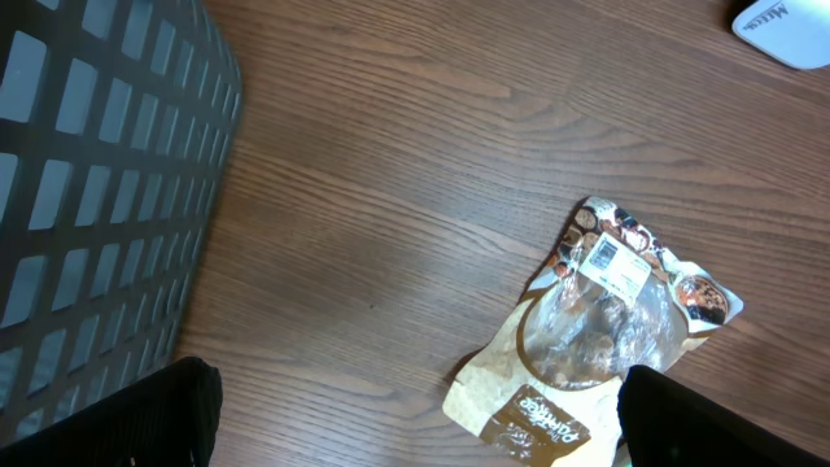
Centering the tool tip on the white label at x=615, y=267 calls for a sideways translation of 16.3 cm to the right.
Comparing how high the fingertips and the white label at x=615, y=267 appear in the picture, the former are lower.
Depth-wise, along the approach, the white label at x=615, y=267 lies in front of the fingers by 22.8 cm.
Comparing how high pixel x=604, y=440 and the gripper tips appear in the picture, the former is lower.
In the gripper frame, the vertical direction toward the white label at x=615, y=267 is down.
